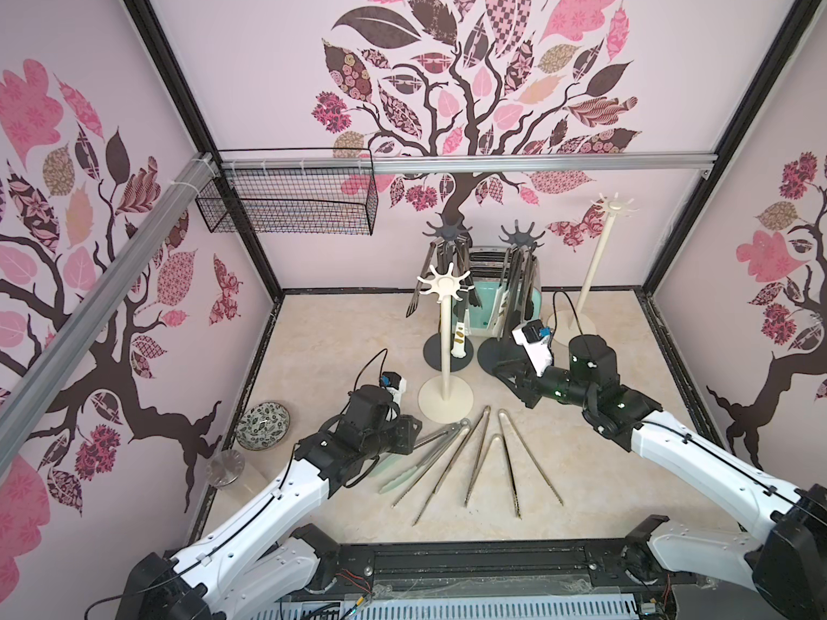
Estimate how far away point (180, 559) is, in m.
0.42
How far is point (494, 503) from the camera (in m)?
0.83
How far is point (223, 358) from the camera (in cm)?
99.6
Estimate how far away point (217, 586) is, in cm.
41.4
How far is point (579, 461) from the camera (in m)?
0.90
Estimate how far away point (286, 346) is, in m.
1.10
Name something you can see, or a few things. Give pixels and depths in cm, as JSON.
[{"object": "steel tongs", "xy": [501, 414], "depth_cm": 96.5}, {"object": "green silicone tip tongs", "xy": [393, 472], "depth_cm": 87.5}, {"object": "steel tongs white tips", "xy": [497, 318], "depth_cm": 86.5}, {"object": "clear glass lid", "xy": [224, 468], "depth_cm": 73.1}, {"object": "short steel tongs", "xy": [497, 437], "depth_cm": 92.3}, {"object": "slim steel tongs", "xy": [479, 448], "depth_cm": 89.4}]
